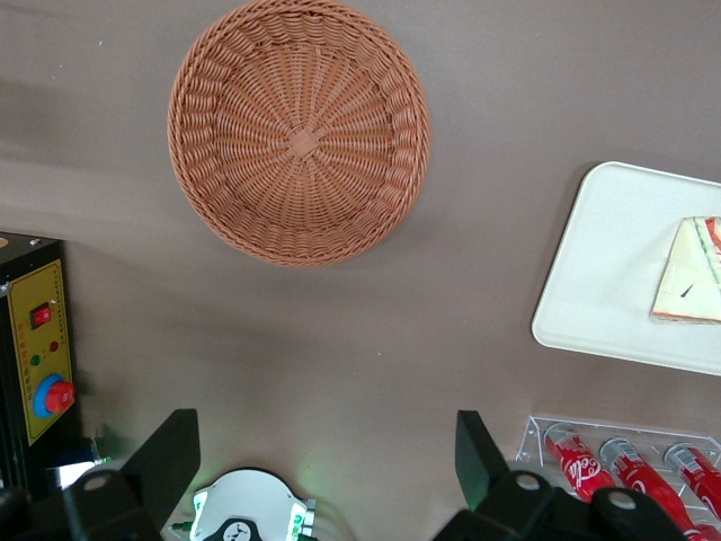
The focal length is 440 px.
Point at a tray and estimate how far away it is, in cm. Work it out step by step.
Location: (596, 293)
Opposite edges: (624, 358), (656, 172)
Span in pixels = sqrt((656 - 624)^2 + (358 - 172)^2) = 189 px
Real span ≈ 27.1 cm
Distance from the camera = focal length * real span / span in pixels = 440 * 27.1 / 189 = 63.1 cm
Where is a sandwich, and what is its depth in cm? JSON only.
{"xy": [687, 287], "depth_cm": 60.6}
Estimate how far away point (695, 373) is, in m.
0.66
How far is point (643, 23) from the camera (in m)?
0.50
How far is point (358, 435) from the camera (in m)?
0.70
